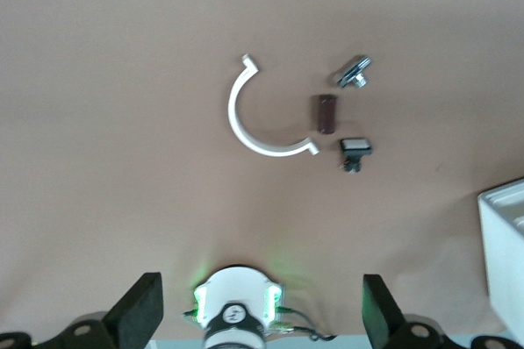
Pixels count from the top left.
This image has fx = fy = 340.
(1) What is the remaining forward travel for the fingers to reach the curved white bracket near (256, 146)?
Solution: 0.422 m
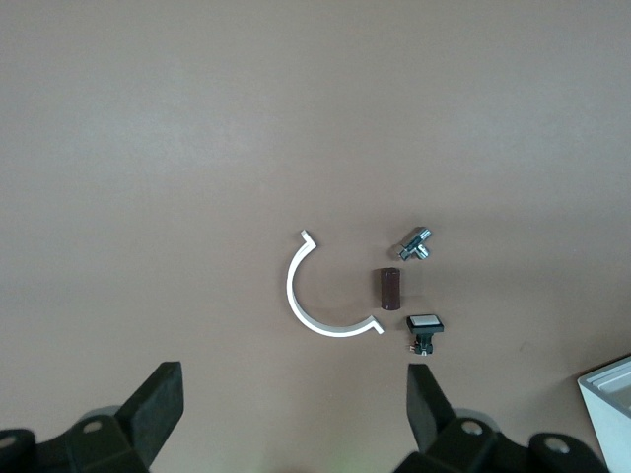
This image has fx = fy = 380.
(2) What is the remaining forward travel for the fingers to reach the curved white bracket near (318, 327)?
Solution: 0.424 m
